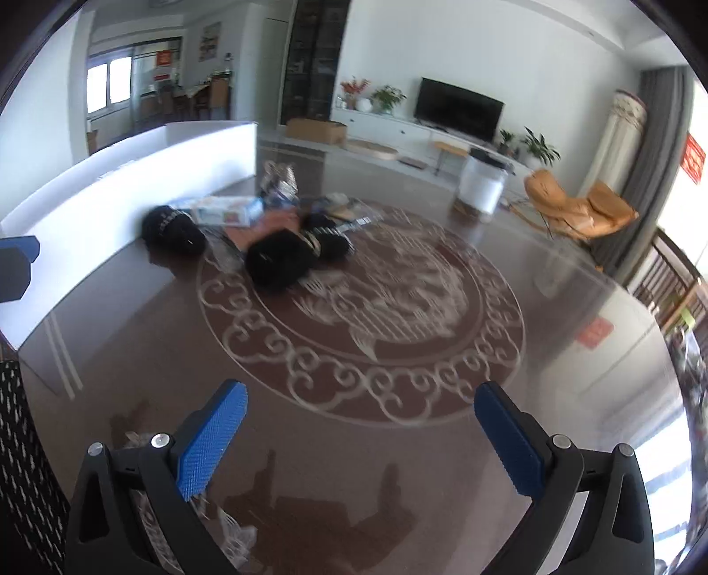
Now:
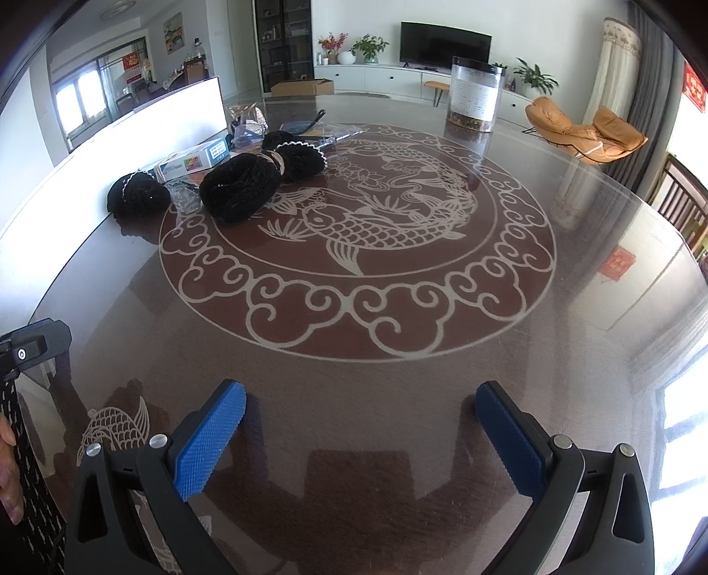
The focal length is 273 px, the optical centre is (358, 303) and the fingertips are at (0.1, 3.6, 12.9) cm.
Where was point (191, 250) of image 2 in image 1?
[233, 309]
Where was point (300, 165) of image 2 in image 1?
[332, 251]
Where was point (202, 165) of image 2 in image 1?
[239, 221]
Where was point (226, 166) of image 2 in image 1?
[273, 243]
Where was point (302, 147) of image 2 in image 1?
[336, 236]
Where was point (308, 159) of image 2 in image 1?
[339, 247]
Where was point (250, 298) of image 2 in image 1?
[291, 366]
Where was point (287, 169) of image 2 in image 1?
[322, 254]
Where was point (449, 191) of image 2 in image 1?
[446, 289]
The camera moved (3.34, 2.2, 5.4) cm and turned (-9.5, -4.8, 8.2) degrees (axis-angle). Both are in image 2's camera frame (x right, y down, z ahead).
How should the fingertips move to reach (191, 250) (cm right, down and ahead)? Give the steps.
Same point in image 1: (233, 309)
Lens distortion: too large to triangulate
Estimated depth ~ 17.4 cm
Right of the camera ~ -12.5 cm
Down from the camera ~ -4.0 cm
Offset = (right, down, depth) - fingertips = (-12.5, -4.0, 17.4) - (0.1, 3.6, 12.9) = (-12.6, -7.6, 4.5) cm
Between the fingers? no
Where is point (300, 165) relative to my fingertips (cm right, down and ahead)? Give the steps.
Same point in image 1: (332, 251)
Lens distortion: too large to triangulate
Estimated depth ~ 19.9 cm
Right of the camera ~ -4.7 cm
Down from the camera ~ -11.3 cm
Offset = (right, down, depth) - fingertips = (-4.7, -11.3, 19.9) - (0.1, 3.6, 12.9) = (-4.8, -14.9, 7.0) cm
Between the fingers? no
